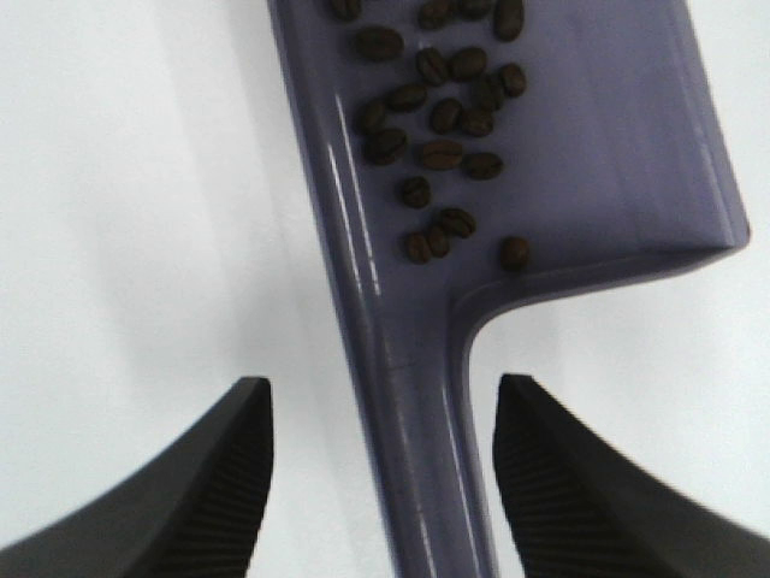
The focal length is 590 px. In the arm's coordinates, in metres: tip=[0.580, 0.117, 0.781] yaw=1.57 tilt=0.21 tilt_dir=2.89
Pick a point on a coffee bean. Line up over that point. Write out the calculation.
Coffee bean: at (440, 121)
Spot straight below the gripper: (369, 343)
Offset right in the image ≈ 0.019 m
Offset up in the image ≈ 0.063 m
Image right, in the arm's axes = (cos(yaw), sin(yaw)) = (cos(1.57), sin(1.57)) = (0.001, 1.000)
Image up, in the arm's axes = (-sin(yaw), cos(yaw)) = (-1.000, 0.001)
Move = offset right · image right + offset up · image up = 0.019 · (0.001, 1.000) + 0.063 · (-1.000, 0.001) = (-0.063, 0.019) m
New position = tip + move = (0.580, 0.117) + (-0.063, 0.019) = (0.517, 0.136) m
Length of the move = √((-0.063)² + 0.019²) = 0.066 m
Already lined up (within 0.02 m)? 0.066 ≥ 0.02, so no
